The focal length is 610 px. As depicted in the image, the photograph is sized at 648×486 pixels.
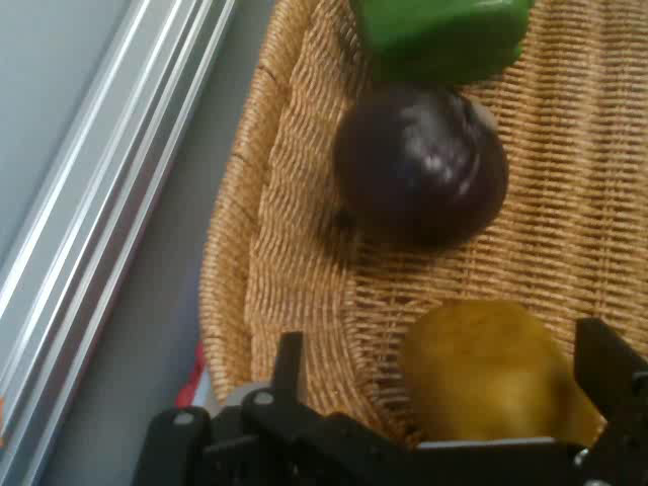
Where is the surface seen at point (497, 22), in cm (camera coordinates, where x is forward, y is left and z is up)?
(26.9, -7.5, 9.6)

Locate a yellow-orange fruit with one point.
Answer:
(487,370)

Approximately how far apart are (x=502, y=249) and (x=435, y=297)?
3.6 centimetres

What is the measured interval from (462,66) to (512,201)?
0.224 ft

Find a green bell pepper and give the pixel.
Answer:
(441,35)

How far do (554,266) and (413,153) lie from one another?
82 mm

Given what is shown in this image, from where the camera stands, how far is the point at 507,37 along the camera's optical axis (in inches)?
10.86

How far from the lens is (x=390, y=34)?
280 mm

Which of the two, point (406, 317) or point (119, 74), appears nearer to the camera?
point (406, 317)

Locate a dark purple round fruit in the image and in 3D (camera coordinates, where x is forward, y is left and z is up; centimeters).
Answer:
(419, 167), at (23.5, -3.6, 2.9)

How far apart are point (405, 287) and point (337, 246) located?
36 mm

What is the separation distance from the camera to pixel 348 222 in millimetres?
287

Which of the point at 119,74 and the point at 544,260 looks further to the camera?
the point at 119,74

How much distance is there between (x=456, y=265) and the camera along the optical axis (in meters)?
0.27

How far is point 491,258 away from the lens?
269mm

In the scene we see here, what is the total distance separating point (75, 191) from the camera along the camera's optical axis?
361mm

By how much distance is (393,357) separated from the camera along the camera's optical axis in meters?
0.26

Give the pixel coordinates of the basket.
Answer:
(295, 253)

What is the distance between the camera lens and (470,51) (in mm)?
281

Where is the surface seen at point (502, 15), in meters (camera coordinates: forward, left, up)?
(0.267, -0.077, 0.098)
